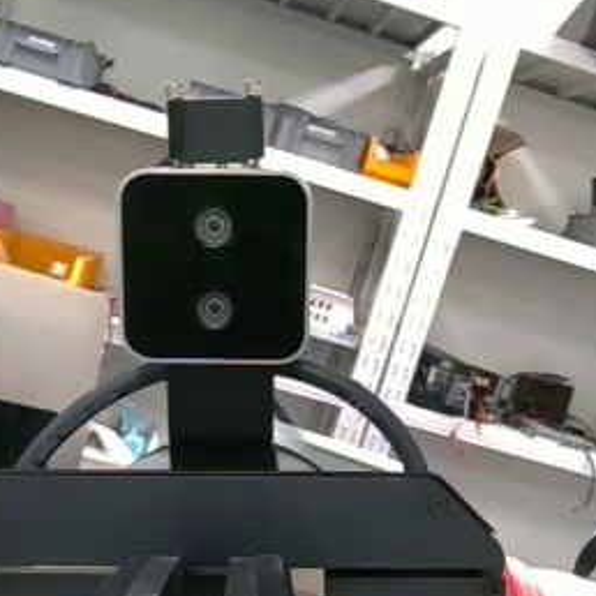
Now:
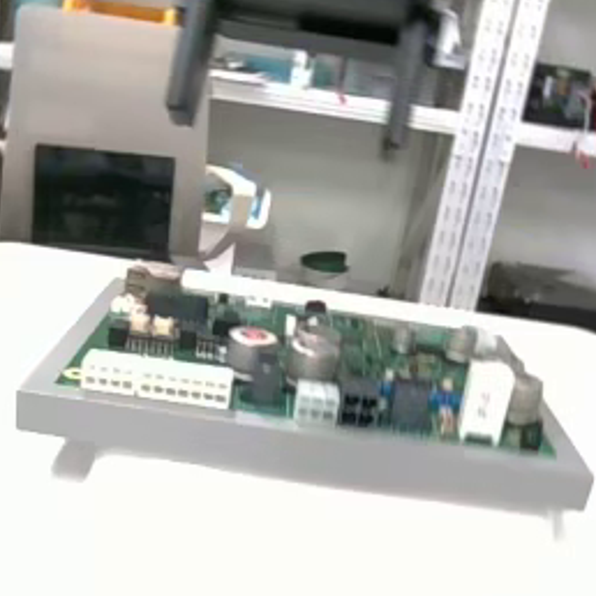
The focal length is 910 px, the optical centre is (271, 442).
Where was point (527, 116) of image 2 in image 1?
[411, 398]
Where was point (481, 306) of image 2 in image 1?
hidden
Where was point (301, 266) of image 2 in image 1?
hidden
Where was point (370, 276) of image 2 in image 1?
hidden
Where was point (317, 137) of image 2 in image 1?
hidden
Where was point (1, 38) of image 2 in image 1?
out of view
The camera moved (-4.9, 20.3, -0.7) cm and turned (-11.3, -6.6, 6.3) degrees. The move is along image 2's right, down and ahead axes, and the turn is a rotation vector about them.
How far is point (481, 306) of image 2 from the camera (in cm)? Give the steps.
Same point in image 1: hidden, so can't triangulate
Estimated depth ≈ 287.7 cm
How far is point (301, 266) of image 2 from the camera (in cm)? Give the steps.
Same point in image 1: hidden, so can't triangulate
Estimated depth ≈ 296.3 cm
